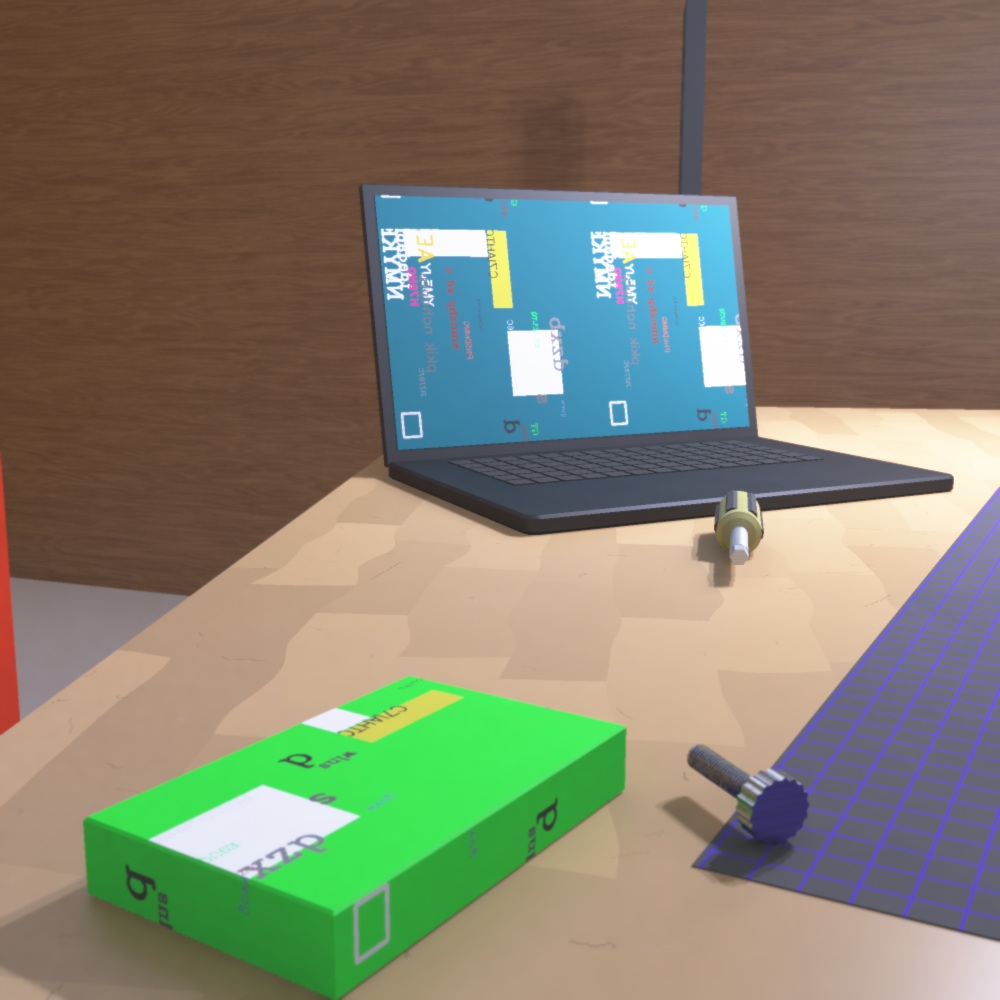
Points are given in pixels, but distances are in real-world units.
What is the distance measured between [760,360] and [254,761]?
2.725m

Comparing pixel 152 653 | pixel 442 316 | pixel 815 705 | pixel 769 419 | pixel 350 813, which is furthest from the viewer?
pixel 769 419

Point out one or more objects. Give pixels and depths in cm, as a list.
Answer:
- bolt (758, 796): 32.6 cm
- laptop (580, 361): 98.8 cm

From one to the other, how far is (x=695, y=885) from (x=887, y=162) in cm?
273.1

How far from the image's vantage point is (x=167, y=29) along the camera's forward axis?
3.319 metres

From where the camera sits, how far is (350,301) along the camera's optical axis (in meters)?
3.276

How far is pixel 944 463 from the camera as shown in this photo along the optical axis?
99.0cm

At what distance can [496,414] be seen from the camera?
0.953 metres

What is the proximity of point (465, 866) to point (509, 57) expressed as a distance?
296.4 cm

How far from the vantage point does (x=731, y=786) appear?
345 millimetres

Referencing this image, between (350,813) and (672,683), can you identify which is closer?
(350,813)

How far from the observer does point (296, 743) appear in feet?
1.143

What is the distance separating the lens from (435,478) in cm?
84.4

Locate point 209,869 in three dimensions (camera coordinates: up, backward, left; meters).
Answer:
(-0.084, -0.277, 0.066)

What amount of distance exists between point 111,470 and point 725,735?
3454mm

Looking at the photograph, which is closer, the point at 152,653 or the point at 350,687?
the point at 350,687

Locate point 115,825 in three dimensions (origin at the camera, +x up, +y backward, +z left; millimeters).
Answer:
(-79, -297, 93)

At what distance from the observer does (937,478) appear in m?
0.854
